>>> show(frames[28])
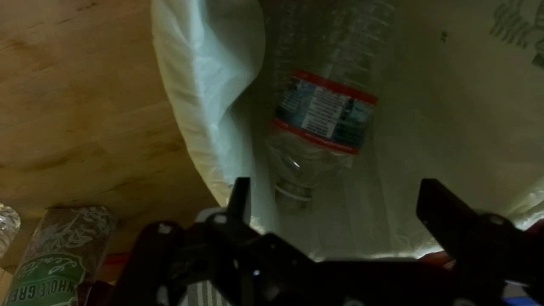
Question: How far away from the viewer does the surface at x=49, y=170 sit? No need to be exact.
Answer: Around 0.39 m

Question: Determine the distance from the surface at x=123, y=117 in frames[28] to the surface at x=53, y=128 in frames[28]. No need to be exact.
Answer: Around 0.08 m

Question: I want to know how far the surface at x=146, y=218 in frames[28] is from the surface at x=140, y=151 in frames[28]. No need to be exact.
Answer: Around 0.13 m

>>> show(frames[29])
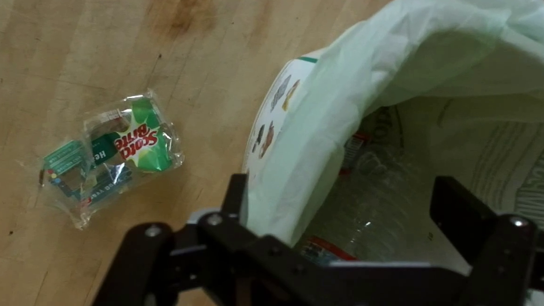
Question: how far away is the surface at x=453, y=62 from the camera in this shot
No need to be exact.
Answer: Around 0.16 m

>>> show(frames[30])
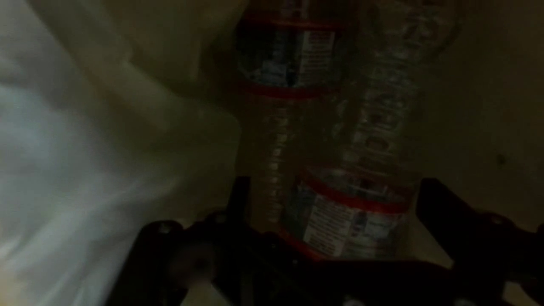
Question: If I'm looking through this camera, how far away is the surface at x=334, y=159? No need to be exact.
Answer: Around 0.16 m

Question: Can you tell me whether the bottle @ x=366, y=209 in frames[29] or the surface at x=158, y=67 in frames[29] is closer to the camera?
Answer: The bottle @ x=366, y=209 in frames[29]

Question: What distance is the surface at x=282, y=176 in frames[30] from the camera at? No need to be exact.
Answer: Around 0.16 m

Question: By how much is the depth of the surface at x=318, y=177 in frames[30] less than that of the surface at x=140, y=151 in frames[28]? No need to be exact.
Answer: 0.24 m

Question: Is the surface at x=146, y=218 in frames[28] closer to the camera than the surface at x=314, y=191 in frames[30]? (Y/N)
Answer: N

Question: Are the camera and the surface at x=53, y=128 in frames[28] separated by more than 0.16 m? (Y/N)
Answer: Y

